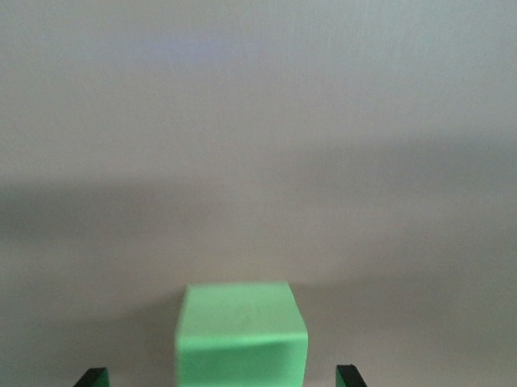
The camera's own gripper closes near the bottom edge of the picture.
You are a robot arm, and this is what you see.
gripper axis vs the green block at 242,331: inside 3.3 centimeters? Yes.
